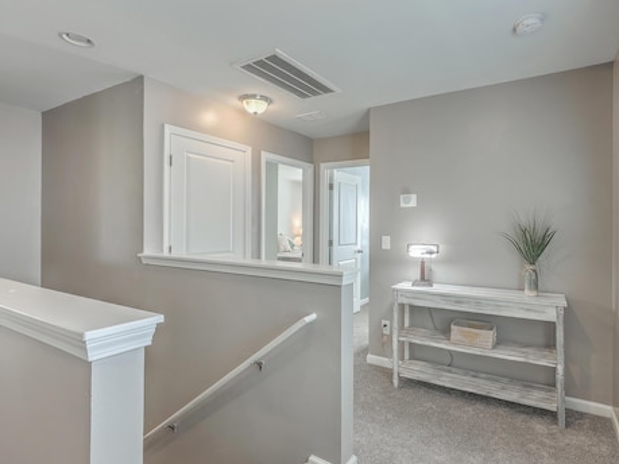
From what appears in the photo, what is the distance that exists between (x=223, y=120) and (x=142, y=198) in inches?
44.4

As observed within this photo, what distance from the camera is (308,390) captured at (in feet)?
6.40

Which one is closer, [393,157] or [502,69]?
[502,69]

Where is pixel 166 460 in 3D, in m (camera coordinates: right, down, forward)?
(-1.11, 1.80, 2.91)

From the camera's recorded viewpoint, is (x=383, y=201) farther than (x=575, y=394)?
Yes

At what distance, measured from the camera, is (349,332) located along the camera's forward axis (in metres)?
1.85

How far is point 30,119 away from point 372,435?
14.7 ft

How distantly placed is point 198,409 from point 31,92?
3139 millimetres

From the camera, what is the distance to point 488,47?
2.14 meters

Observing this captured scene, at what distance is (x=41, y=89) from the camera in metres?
3.28

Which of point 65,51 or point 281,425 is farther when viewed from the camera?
point 65,51

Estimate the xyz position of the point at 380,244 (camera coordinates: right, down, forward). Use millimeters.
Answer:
(705, 119, 3317)

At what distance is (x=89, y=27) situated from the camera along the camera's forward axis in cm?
217

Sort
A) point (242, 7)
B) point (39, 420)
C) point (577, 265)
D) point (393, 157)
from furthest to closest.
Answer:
1. point (393, 157)
2. point (577, 265)
3. point (242, 7)
4. point (39, 420)

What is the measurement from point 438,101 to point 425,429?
2.56 metres

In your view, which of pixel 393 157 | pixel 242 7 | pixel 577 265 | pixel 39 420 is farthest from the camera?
pixel 393 157

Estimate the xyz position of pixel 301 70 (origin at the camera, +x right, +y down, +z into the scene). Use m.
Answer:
(-0.04, -1.20, 2.59)

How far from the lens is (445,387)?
2821 millimetres

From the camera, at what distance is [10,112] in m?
3.78

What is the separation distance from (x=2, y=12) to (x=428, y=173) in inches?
118

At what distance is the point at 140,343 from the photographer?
3.32 feet

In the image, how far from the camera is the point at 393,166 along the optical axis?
10.6 feet

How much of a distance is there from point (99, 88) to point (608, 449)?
459cm
